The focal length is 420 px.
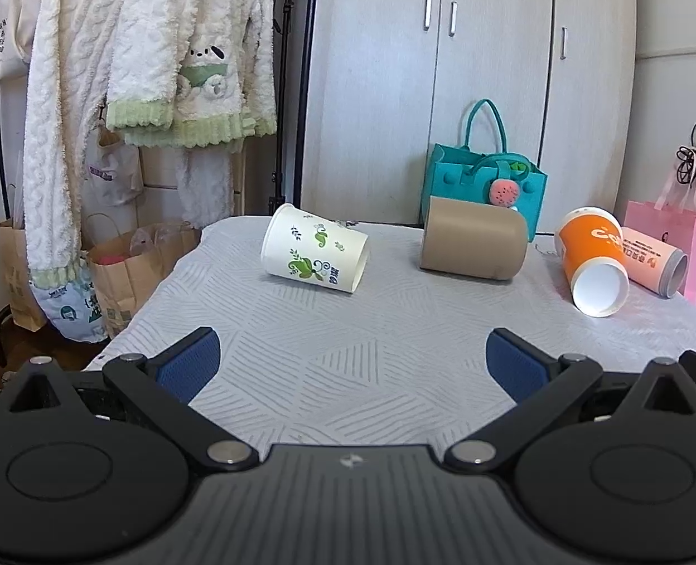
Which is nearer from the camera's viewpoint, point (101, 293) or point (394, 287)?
point (394, 287)

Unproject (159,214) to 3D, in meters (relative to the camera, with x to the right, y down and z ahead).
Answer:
(-0.594, -0.202, 1.204)

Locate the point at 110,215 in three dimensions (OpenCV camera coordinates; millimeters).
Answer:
(-749, -192, 1147)

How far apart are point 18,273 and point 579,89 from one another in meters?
1.77

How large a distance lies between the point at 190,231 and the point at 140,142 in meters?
0.42

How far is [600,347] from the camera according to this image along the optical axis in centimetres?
30.1

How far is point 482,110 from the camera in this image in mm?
1004

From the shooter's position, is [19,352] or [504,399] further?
[19,352]

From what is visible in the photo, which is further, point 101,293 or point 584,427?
point 101,293

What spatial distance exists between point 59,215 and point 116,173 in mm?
428

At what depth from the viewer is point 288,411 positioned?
0.730ft

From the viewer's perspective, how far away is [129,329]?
0.27 metres

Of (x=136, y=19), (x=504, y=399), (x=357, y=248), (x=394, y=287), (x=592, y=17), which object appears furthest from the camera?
(x=592, y=17)

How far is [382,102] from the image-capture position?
993mm

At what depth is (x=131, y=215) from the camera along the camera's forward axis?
1192 millimetres

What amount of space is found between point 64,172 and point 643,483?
34.83 inches

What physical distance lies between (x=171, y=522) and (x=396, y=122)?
1.08m

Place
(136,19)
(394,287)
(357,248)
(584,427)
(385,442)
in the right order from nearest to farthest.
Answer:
(584,427)
(385,442)
(357,248)
(394,287)
(136,19)

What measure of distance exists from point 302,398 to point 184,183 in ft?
2.96

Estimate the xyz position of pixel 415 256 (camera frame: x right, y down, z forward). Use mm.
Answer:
(73, -28, 448)

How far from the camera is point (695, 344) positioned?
30.6 cm

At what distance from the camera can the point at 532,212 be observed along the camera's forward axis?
3.093 feet

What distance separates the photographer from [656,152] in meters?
0.96
